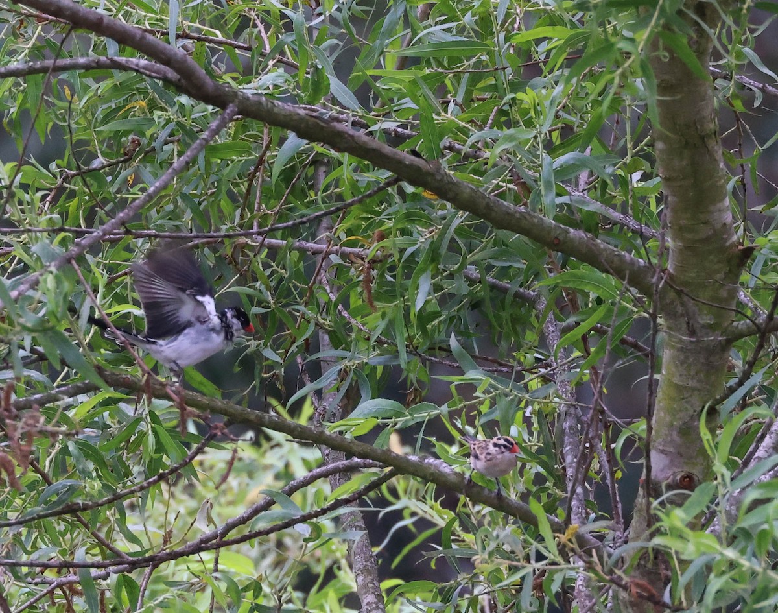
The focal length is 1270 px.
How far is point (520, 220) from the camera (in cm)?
78.0
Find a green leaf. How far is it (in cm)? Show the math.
Pixel: (445, 49)
Edges: (389, 52), (491, 47)
Apparent span = √((491 - 389)² + (52 - 47)²) = 102 px
Physical span ≈ 7.1 cm
Depth = focal length · physical span / apparent span = 1270 · 7.1 / 102 = 88.4 cm
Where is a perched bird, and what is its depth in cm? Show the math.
Pixel: (179, 312)
Edges: (133, 264), (216, 351)
Apparent span = √((216 - 133)² + (351 - 264)²) = 120 px
Physical span ≈ 10.6 cm
Depth = focal length · physical span / apparent span = 1270 · 10.6 / 120 = 112.2 cm
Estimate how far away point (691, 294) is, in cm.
81.8
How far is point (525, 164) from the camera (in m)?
0.867
